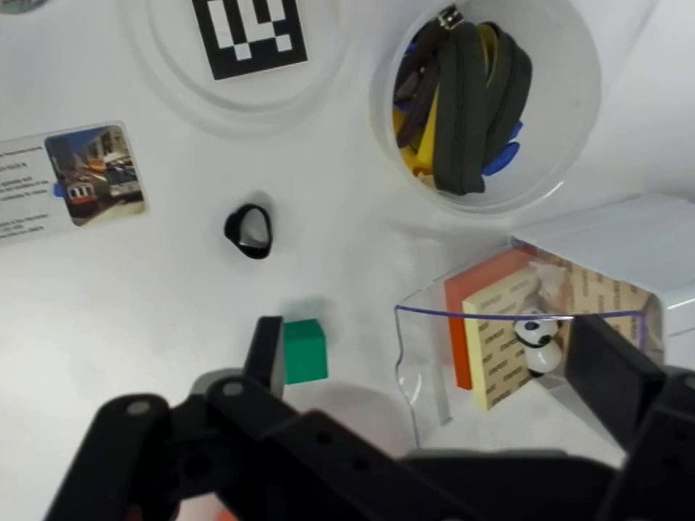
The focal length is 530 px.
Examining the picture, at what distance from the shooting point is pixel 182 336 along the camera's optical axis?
1.098 feet

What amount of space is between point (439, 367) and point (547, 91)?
0.204m

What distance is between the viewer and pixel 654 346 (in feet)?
0.860

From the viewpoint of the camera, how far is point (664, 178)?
1.286 ft

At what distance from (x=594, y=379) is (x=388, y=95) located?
6.22 inches

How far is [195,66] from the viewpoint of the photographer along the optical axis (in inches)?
11.40

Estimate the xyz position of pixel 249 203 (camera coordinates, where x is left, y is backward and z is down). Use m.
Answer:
(0.060, -0.320, -0.034)

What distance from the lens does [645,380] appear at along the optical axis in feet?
0.411

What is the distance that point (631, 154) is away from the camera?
1.243 ft

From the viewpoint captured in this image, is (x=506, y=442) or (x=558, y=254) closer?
(x=558, y=254)

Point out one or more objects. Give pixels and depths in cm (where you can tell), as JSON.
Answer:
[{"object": "green cube", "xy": [305, 352], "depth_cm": 32.7}, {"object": "clear tub", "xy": [557, 95]}]

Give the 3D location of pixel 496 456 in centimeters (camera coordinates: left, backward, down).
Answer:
(-2.7, -9.7, 3.6)

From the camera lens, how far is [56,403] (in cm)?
32.6

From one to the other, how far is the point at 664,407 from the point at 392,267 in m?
0.258

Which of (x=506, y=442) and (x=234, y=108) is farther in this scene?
(x=506, y=442)

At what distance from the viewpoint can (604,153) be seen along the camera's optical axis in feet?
1.225

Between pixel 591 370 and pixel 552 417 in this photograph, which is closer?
pixel 591 370

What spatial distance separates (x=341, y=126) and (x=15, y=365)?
244 millimetres
